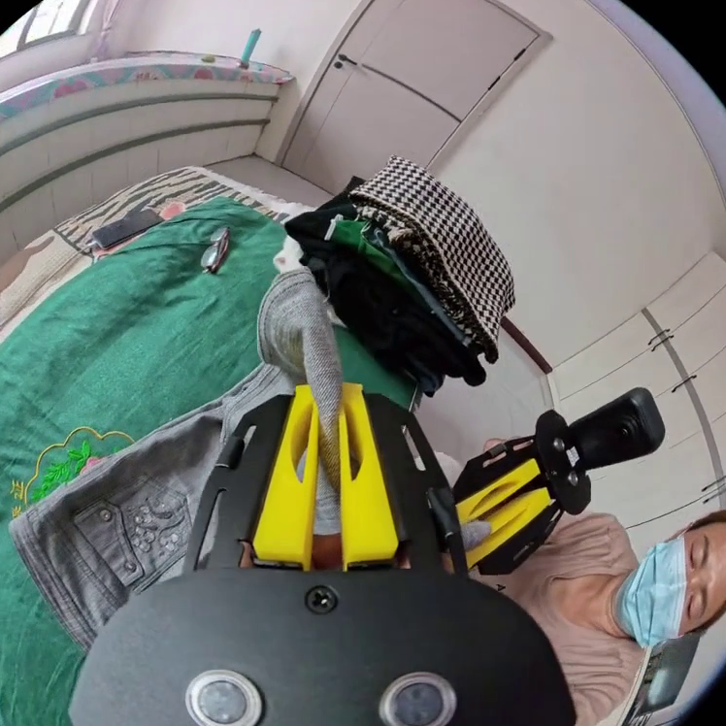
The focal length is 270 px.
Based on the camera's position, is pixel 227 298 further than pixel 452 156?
No

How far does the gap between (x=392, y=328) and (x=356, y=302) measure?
94 millimetres

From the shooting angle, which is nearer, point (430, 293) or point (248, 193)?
point (430, 293)

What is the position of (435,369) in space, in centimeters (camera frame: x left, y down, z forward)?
(-17.1, 1.3, 64.1)

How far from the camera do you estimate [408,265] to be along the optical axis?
21.47 inches

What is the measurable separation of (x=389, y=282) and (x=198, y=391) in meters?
0.426

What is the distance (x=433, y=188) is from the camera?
0.551 meters

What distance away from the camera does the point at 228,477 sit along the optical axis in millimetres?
71

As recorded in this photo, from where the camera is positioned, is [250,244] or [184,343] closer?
[184,343]

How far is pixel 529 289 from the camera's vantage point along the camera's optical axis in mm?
2215

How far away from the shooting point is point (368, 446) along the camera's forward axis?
8.9 centimetres

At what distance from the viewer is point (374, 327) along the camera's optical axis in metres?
0.598

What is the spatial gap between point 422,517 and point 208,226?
30.85 inches

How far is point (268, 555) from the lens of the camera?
0.054 m

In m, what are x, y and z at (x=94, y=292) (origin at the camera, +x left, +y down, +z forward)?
(0.508, -0.154, 0.357)

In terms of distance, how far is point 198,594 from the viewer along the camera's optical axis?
37 millimetres

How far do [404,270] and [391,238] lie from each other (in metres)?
0.079

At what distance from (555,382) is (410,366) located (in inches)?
104.30

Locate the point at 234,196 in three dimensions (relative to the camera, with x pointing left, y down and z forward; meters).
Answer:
(0.394, -0.547, 0.734)

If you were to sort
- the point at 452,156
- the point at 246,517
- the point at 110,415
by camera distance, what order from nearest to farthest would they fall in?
the point at 246,517
the point at 110,415
the point at 452,156

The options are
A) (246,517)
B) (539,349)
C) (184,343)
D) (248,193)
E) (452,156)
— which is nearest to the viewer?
(246,517)

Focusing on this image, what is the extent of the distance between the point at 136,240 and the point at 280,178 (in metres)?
1.962

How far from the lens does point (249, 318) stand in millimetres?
544
